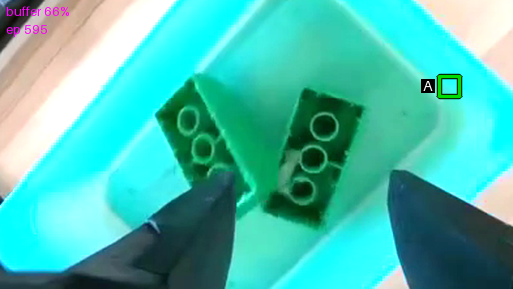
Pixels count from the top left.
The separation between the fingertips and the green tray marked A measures 12.4 centimetres.
